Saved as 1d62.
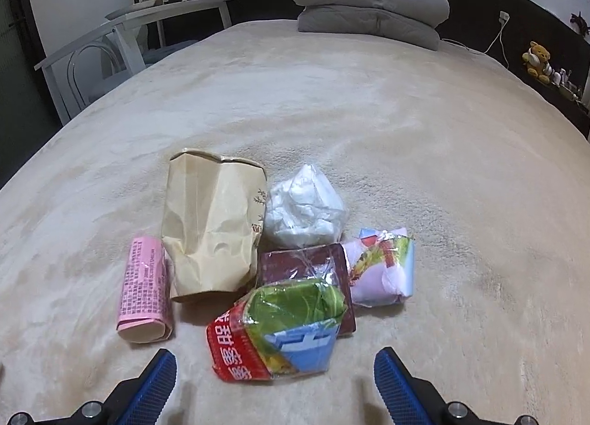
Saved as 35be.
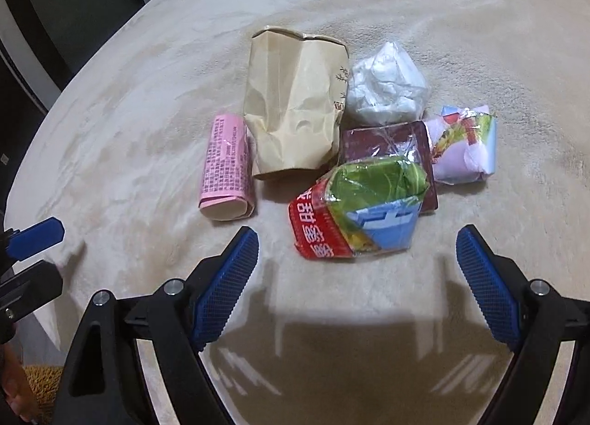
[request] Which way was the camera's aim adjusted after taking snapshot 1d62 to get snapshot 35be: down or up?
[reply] Down.
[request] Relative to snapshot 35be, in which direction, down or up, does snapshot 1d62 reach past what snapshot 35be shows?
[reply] Up.
